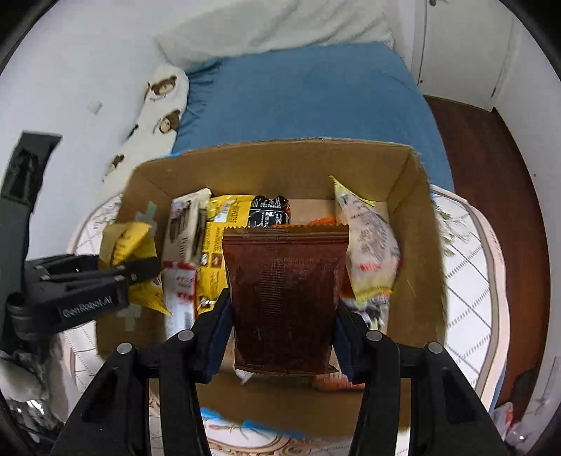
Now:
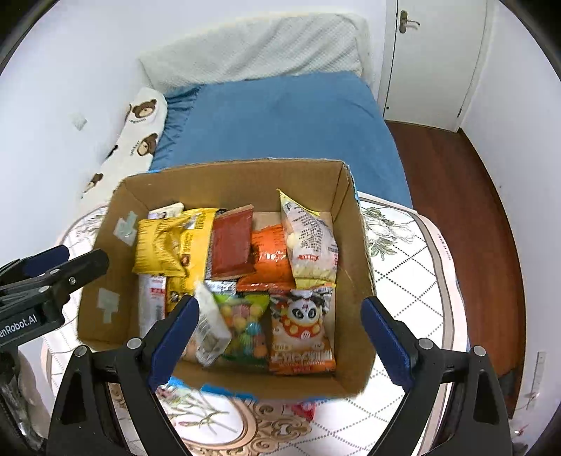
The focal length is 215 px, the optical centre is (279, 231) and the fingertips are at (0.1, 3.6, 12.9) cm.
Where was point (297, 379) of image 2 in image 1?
[342, 399]
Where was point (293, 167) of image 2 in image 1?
[352, 150]
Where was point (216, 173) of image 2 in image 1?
[255, 154]
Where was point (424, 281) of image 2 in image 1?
[478, 288]
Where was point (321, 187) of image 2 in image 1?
[381, 174]
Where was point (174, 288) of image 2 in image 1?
[204, 293]
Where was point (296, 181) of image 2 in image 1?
[353, 166]
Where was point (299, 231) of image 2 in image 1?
[357, 231]
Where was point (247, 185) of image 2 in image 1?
[293, 169]
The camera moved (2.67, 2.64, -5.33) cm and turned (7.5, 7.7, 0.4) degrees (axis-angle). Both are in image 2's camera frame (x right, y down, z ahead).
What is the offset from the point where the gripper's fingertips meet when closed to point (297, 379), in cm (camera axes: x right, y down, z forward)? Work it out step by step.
In image 1: (342, 399)
Lens distortion: too large to triangulate
Estimated depth ≈ 21.0 cm
Right of the camera ≈ 2.1 cm
Down from the camera ≈ 17.7 cm
Offset = (right, down, depth) - fingertips = (2.1, 17.7, 21.0) - (0.1, 3.6, 12.9) = (2.0, 14.1, 8.1) cm
Between the fingers? no
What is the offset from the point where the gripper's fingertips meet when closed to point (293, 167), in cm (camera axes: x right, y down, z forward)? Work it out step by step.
In image 1: (352, 150)
Lens distortion: too large to triangulate
Estimated depth ≈ 25.9 cm
Right of the camera ≈ 1.8 cm
Down from the camera ≈ -8.0 cm
Offset = (right, down, depth) - fingertips = (1.8, -8.0, 25.9) - (0.1, 3.6, 12.9) = (1.7, -11.6, 13.0) cm
Between the fingers? no
